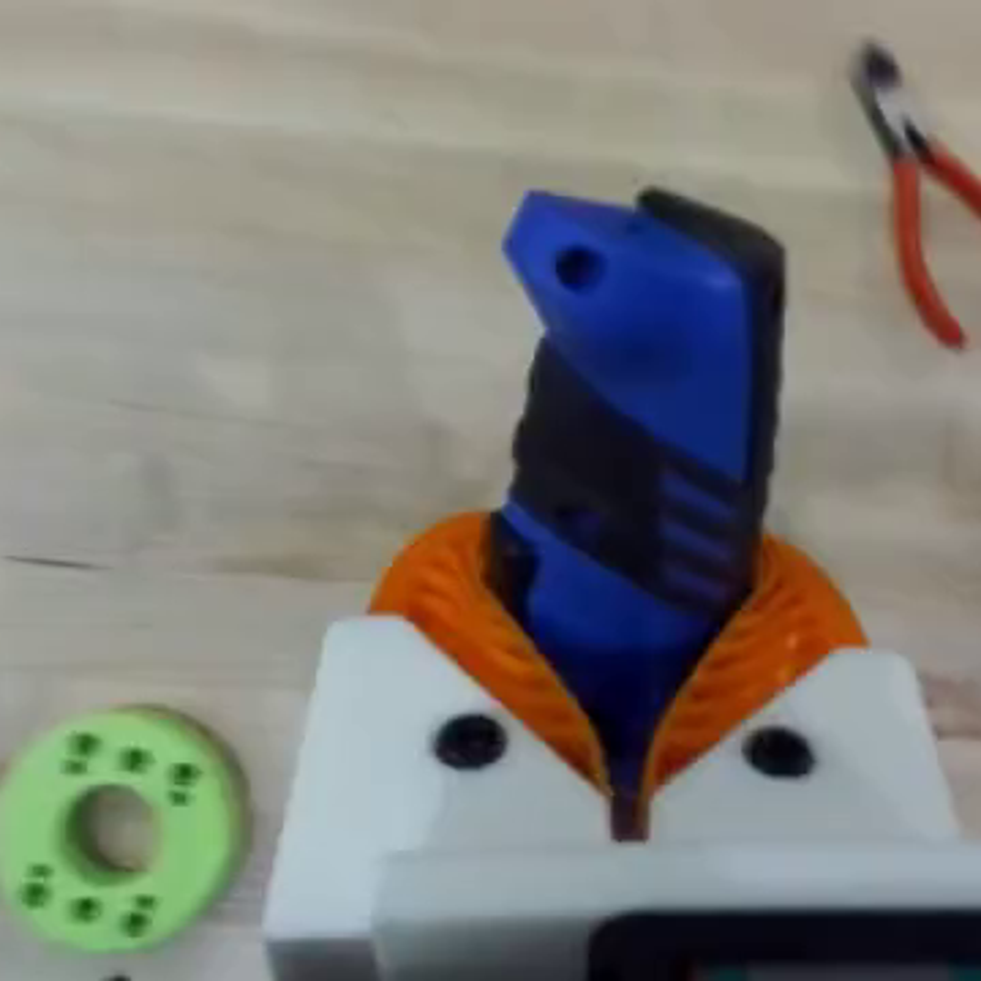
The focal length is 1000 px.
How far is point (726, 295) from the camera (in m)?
0.145
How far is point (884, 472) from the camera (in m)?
0.431
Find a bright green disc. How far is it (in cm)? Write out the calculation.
Location: (94, 908)
Opposite edges: (32, 744), (201, 914)
Size in the image = √((201 - 32)² + (914 - 744)²) = 240 px
Actual size ≈ 9.0 cm
Distance from the camera = focal length × actual size / size in the image = 1000 × 9.0 / 240 = 37.5 cm
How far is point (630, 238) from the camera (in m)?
0.146
